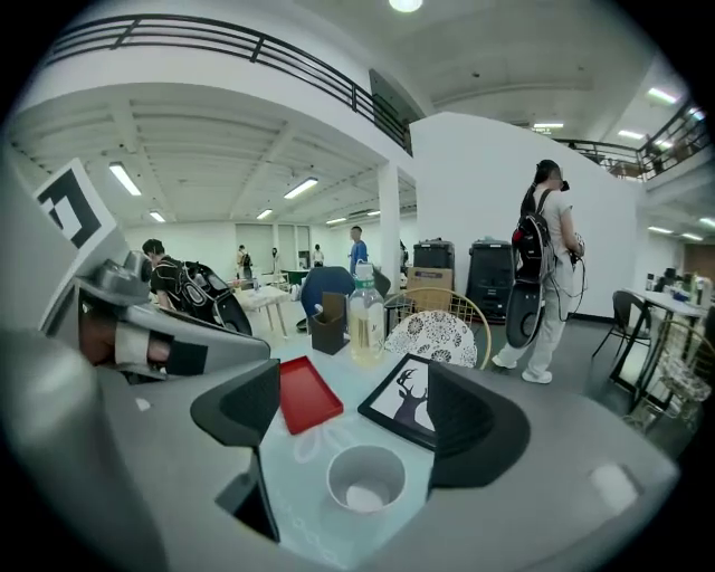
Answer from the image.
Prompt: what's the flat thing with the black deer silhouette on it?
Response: A dark-framed picture

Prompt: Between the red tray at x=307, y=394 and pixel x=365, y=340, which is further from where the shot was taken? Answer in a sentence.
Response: Pixel x=365, y=340 is the more distant one.

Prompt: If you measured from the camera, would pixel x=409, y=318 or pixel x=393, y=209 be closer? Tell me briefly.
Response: pixel x=409, y=318

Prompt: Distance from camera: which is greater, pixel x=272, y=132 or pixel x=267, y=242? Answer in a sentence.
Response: Pixel x=267, y=242 is the farther one.

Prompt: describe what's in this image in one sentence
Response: A fisheye gripper view of a table with a grey cup, a red tray, a framed deer picture and a bottle, in a large white room where several people are standing or working.

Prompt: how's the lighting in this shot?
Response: Bright indoor light from ceiling fixtures, with dark fisheye corners

